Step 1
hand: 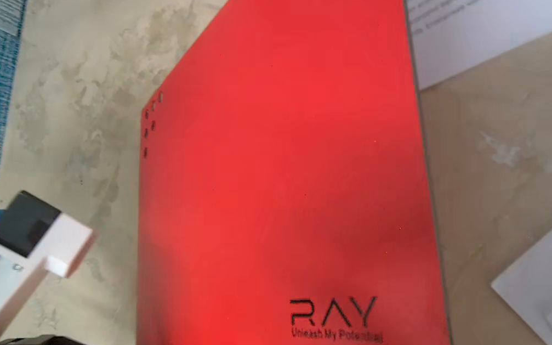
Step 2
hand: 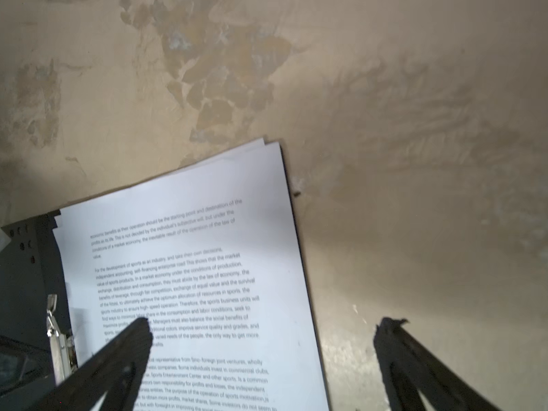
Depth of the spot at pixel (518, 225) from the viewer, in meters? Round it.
0.12 metres
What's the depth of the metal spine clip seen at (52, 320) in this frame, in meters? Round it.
0.21 metres
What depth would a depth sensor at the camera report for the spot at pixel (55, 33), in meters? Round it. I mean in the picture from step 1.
0.52 metres
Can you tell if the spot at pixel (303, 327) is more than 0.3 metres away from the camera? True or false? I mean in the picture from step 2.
false
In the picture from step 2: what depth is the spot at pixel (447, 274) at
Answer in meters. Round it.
0.13 metres
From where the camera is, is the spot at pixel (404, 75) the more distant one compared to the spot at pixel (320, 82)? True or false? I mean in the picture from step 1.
false
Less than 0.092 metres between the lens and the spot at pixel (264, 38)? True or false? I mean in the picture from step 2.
false
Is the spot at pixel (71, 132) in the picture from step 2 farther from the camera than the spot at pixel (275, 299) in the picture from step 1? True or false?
true
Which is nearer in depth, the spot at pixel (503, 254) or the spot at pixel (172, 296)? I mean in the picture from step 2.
the spot at pixel (503, 254)
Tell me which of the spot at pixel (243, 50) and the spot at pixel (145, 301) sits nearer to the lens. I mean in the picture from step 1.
the spot at pixel (243, 50)
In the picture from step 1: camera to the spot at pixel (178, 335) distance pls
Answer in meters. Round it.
0.21 metres
